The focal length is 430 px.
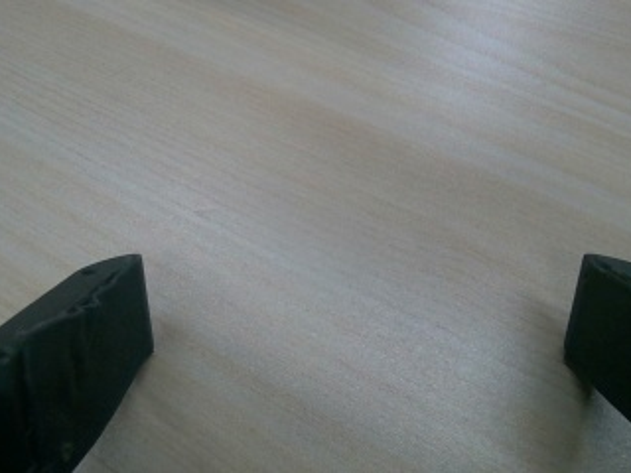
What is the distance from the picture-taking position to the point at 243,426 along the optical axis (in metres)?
0.093

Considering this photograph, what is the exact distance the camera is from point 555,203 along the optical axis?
0.117m

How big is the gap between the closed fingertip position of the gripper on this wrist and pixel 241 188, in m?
0.037

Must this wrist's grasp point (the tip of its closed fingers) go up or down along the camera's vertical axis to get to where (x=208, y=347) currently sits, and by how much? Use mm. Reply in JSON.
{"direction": "down", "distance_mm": 20}

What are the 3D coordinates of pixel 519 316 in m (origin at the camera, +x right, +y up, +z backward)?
(0.050, -0.019, -0.104)

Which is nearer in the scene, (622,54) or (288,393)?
(288,393)

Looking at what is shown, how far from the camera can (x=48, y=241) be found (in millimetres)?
113

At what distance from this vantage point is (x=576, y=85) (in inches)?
5.38

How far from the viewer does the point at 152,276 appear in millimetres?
109

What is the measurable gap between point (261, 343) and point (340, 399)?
0.022 meters

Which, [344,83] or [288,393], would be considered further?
[344,83]

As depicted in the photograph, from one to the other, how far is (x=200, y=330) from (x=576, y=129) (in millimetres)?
123

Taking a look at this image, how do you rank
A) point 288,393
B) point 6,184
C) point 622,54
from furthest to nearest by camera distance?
point 622,54 > point 6,184 > point 288,393

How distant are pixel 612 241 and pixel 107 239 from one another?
13.3 cm

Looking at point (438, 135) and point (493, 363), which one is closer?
point (493, 363)

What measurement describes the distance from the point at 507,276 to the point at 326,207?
0.164ft

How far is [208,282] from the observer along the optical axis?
4.25 inches

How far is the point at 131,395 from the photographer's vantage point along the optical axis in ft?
0.315

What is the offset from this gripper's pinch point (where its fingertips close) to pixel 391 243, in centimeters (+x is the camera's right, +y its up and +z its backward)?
(1.1, 0.5, 0.0)

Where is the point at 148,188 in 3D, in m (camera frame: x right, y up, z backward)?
(-0.047, 0.014, -0.120)

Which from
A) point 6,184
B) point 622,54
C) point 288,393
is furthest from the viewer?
point 622,54

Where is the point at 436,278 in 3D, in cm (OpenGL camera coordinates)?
(3.1, -1.1, -10.8)

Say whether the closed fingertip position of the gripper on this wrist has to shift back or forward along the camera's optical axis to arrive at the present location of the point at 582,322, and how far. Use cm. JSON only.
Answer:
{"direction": "back", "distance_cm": 3.3}

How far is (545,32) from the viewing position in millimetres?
148

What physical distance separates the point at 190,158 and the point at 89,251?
0.122ft

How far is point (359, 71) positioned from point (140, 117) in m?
0.071

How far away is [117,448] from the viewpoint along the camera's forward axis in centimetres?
9.2
